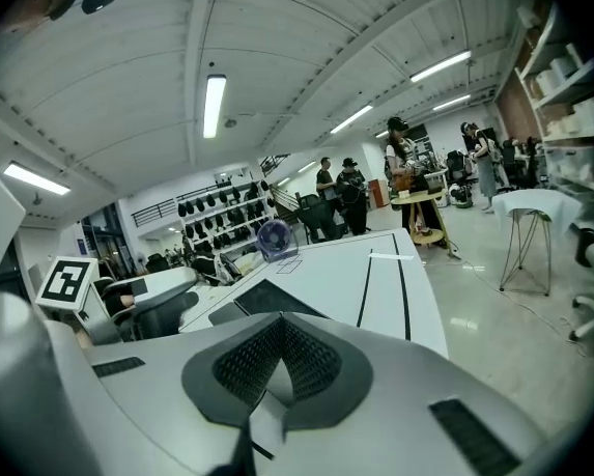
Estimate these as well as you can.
camera depth of the point at (259, 180)	327 cm
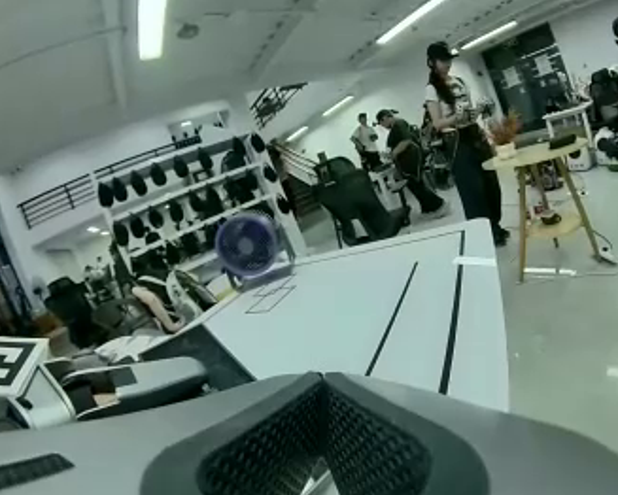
camera depth of the point at (146, 46)	180 cm
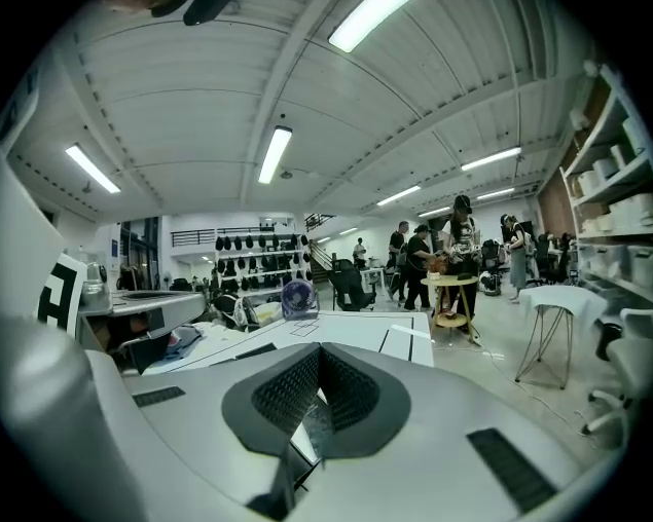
camera depth of the point at (248, 249)	289 cm
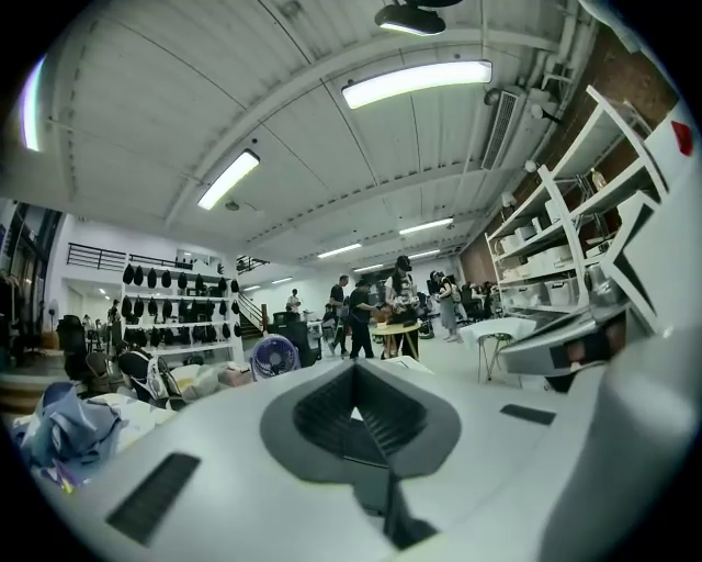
camera depth of the point at (216, 158)	122 cm
